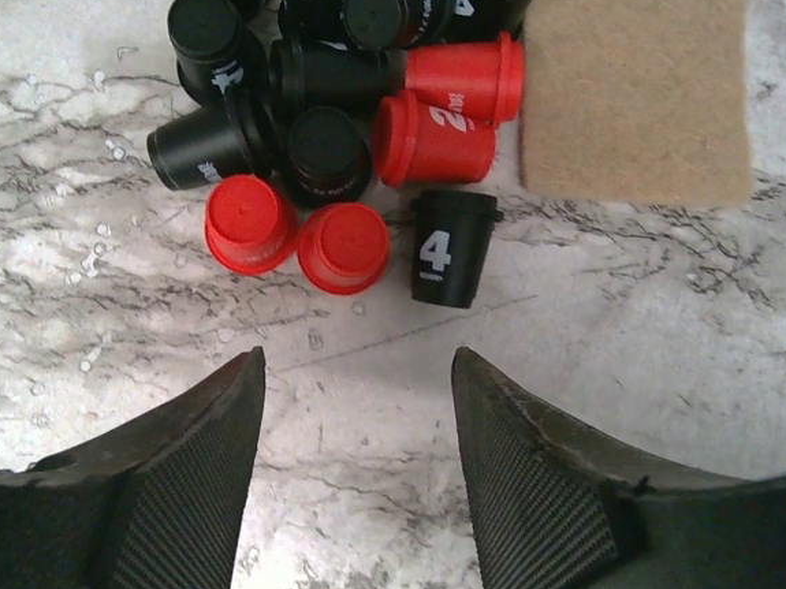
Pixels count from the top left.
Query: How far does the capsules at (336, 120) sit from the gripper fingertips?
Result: About 3.5 inches
